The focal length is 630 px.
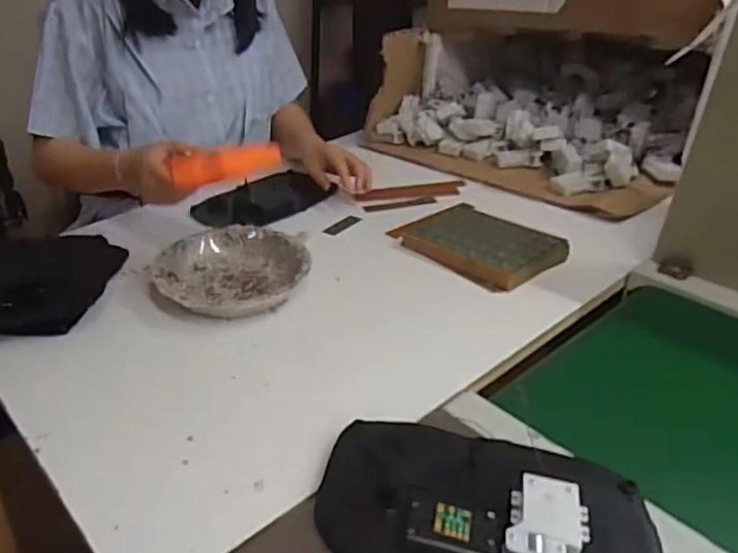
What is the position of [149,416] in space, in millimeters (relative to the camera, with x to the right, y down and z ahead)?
(-209, 134, 571)

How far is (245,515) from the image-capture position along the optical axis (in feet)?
1.587

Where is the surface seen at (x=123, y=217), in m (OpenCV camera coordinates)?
(-0.391, -0.094, 0.944)

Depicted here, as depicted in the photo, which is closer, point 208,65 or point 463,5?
point 208,65

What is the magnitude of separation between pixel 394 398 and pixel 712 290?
0.398 meters

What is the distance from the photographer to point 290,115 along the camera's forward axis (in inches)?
44.01

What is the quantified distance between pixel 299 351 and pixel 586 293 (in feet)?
1.102

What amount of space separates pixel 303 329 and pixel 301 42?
6.155 ft

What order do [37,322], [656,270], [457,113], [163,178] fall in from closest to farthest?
[37,322] → [163,178] → [656,270] → [457,113]

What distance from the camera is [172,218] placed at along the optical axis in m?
0.951

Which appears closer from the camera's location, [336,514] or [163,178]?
[336,514]

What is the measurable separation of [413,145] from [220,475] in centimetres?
79.8

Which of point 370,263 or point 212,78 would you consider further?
point 212,78

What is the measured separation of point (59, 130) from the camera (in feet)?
2.899

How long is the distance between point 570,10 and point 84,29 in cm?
76.2

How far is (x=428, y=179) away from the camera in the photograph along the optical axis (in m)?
1.089

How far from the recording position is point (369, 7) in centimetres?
198.8

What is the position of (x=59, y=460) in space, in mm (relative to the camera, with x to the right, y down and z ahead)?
(-272, 163, 513)

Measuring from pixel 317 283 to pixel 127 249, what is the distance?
0.952 ft

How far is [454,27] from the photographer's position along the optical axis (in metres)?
1.230

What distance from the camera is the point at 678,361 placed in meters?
0.796

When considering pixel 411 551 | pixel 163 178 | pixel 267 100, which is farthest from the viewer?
pixel 267 100

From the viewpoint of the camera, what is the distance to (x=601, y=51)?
1.309 metres
